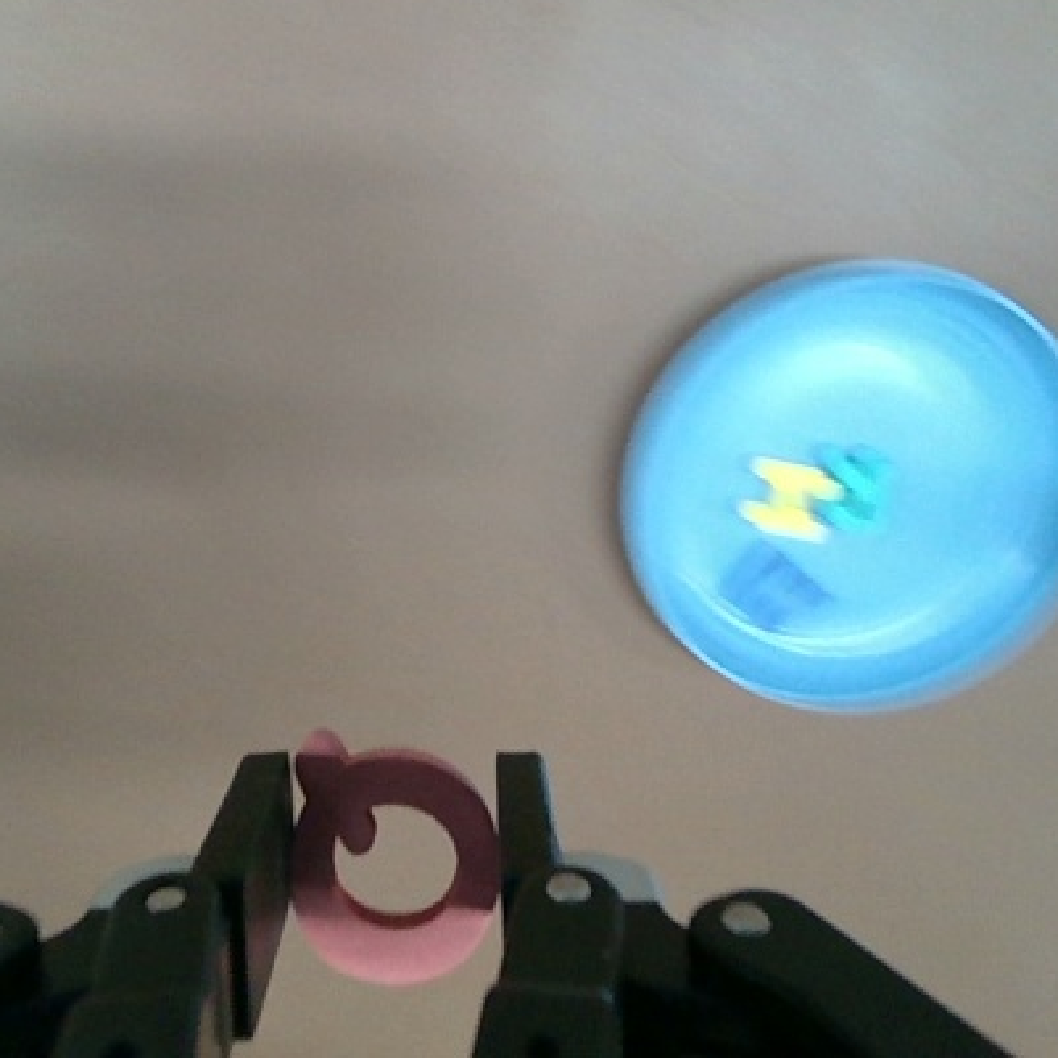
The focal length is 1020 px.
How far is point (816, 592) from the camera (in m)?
0.46
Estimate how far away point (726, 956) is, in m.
0.10
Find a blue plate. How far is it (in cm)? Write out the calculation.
Location: (866, 465)
Edges: (696, 654), (1034, 316)
Apparent span = sqrt((1034 - 696)**2 + (654 - 316)**2) = 478 px
True span ~ 19.9 cm
Depth = focal length * true span / apparent span = 1020 * 19.9 / 478 = 42.5 cm
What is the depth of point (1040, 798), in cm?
50.1
